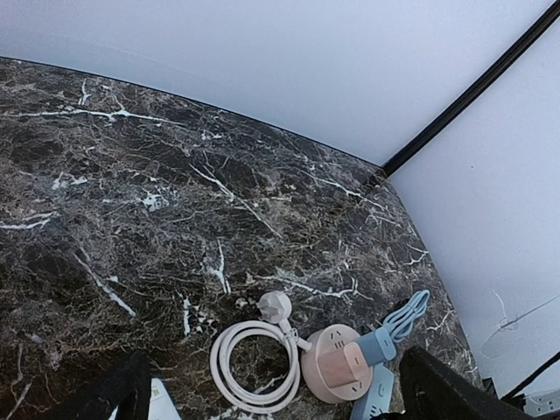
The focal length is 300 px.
Estimate the distance from the camera to the spot at (x=134, y=401). (in meters) Number only.
=> 0.078
Need to know if the spot at (x=435, y=165) is further from the camera than the spot at (x=173, y=45).
=> yes
In terms of distance from the camera, does the spot at (x=399, y=289) exceed the spot at (x=414, y=108)?
=> no
In this image, which is closer: the spot at (x=507, y=167) or the spot at (x=192, y=31)?
=> spot at (x=192, y=31)
The spot at (x=507, y=167) and the spot at (x=414, y=108): distance? (in meters) Number only.
=> 0.311
Determine the distance from the spot at (x=399, y=289) to the spot at (x=192, y=31). (in meters) Number only.
=> 0.607
Give an estimate of the distance between the spot at (x=435, y=165) and the spot at (x=173, y=45). (in meters) Number only.
=> 0.783
